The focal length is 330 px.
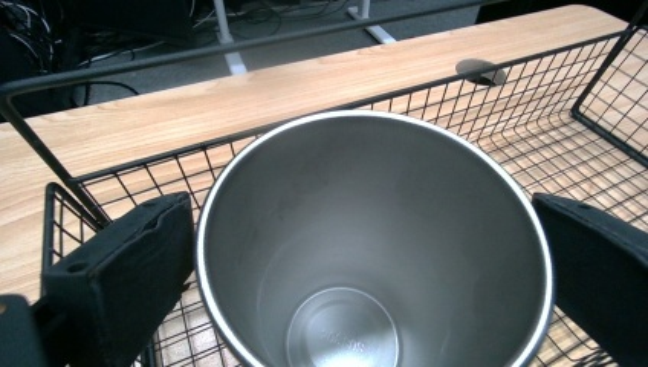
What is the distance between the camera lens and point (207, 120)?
0.277 m

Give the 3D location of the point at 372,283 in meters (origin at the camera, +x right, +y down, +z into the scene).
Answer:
(0.022, 0.047, 0.155)

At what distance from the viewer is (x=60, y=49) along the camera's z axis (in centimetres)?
130.5

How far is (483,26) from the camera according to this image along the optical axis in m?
0.397

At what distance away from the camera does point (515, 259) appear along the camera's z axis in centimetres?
7.9

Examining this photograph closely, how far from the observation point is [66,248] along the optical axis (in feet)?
0.648

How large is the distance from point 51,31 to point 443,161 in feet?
5.508

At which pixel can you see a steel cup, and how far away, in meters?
(375, 236), 0.141 meters

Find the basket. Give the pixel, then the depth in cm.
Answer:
(535, 138), 27.0 cm

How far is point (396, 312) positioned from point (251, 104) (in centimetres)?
21.5

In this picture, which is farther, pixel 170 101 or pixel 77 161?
pixel 170 101

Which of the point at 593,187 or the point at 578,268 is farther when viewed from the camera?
the point at 593,187

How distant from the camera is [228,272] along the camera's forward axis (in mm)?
89

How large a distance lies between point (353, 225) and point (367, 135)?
0.045 metres

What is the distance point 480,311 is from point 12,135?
0.343 m

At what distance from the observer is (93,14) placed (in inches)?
55.25

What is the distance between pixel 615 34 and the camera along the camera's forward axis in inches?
9.26

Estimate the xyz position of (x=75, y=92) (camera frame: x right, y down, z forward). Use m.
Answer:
(-0.986, -0.362, 1.304)

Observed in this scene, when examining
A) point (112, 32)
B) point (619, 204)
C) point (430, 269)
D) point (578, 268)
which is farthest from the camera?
point (112, 32)
